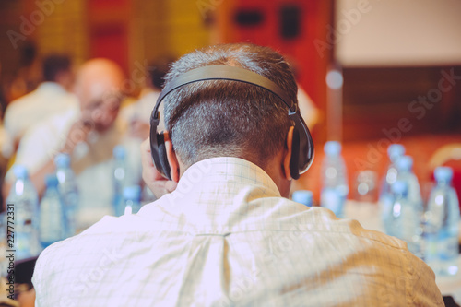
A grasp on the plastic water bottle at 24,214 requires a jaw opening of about 6 cm.
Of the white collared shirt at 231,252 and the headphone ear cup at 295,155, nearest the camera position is the white collared shirt.
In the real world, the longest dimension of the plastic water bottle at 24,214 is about 20 cm.
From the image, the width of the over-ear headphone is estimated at 17 cm.
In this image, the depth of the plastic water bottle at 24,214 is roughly 147 cm.
